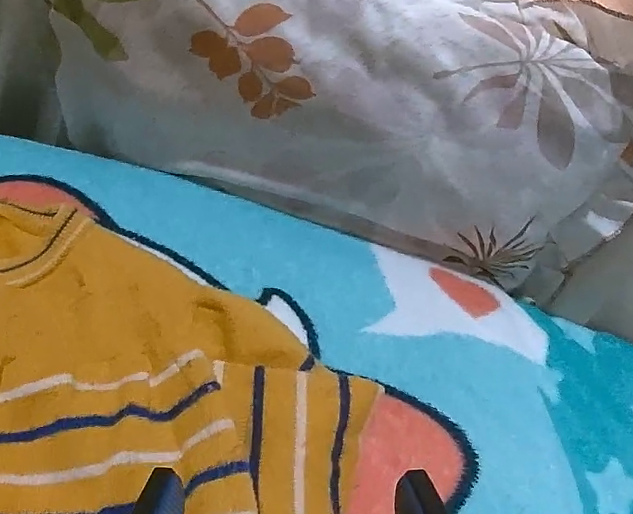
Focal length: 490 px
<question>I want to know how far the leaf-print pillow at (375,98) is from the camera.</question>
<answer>approx. 29.7 centimeters</answer>
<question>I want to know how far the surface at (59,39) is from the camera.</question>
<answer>approx. 30.0 centimeters</answer>
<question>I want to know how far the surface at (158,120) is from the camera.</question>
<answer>approx. 33.1 centimeters</answer>
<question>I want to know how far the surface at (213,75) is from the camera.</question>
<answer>approx. 30.0 centimeters</answer>
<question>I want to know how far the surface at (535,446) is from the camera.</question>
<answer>approx. 28.2 centimeters</answer>
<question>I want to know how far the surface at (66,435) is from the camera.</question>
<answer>approx. 17.2 centimeters</answer>
